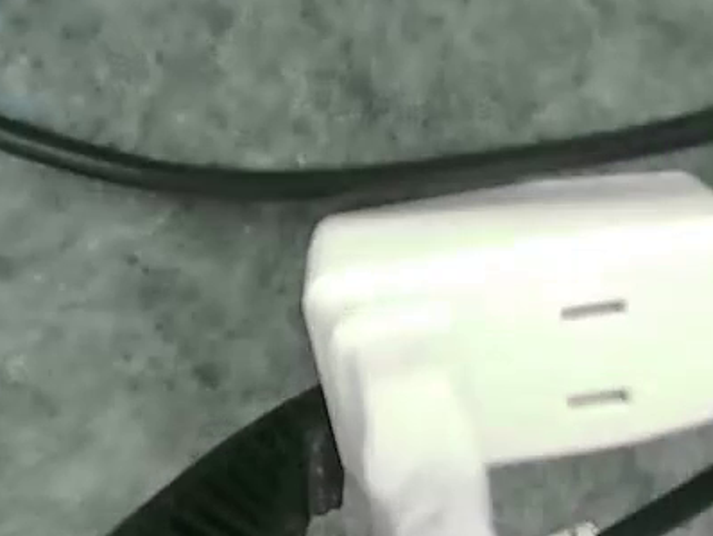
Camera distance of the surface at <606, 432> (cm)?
about 9.5 centimeters
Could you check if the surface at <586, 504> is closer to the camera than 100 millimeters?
no
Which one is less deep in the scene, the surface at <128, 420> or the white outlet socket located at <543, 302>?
the white outlet socket located at <543, 302>
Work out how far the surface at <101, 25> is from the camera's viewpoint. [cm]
about 9.8 centimeters
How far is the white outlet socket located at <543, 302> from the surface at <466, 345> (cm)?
about 1.0 centimeters
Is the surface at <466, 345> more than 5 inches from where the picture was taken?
no
